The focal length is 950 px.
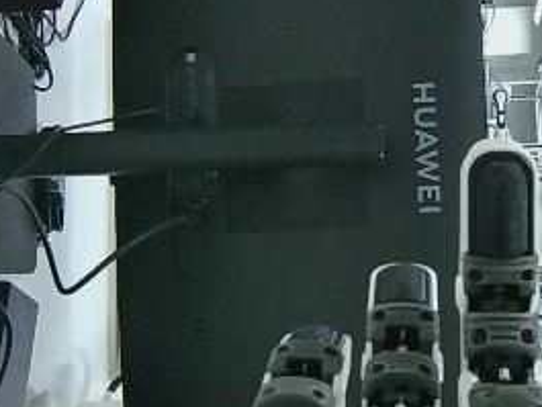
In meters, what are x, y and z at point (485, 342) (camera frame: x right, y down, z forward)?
(0.049, 0.032, 0.214)

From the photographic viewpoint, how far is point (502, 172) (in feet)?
0.730

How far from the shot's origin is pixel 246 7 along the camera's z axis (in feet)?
2.650

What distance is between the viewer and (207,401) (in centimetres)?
80.2

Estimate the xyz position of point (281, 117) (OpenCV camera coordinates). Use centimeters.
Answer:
(0.9, -7.1, 78.8)

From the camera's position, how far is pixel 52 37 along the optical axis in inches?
37.39

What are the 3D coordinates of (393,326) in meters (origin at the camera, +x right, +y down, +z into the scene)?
(0.030, 0.030, 0.228)

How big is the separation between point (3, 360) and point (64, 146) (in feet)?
0.610

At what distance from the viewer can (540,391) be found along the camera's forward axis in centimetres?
21.6

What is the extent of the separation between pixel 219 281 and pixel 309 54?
0.660ft

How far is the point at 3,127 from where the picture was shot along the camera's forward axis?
30.91 inches

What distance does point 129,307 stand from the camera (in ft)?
2.717

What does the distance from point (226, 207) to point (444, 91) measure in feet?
0.670

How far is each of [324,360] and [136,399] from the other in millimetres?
652

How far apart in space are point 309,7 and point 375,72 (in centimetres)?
8.0

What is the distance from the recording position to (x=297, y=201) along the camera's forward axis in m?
0.778

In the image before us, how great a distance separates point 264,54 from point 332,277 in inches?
7.63

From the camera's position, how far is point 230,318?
2.608 feet
